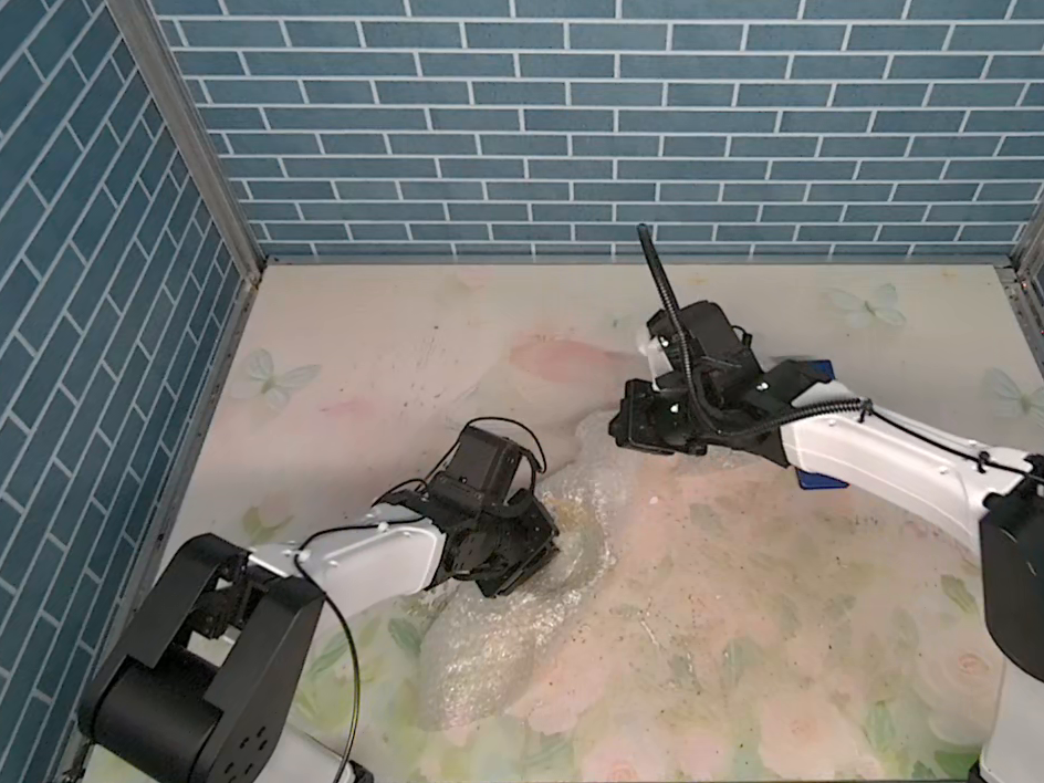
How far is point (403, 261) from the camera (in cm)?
125.9
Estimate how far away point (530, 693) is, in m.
0.834
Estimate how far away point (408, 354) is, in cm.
112.3
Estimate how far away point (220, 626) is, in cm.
50.2
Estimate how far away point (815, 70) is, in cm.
102.5
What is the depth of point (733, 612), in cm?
90.2
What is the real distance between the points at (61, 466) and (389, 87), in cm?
57.1
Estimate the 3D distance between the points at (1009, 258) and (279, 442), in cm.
110.8
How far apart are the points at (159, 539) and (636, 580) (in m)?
0.591
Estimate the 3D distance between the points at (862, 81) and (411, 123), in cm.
58.8
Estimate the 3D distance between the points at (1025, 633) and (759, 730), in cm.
39.3
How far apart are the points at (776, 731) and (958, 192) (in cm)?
77.9
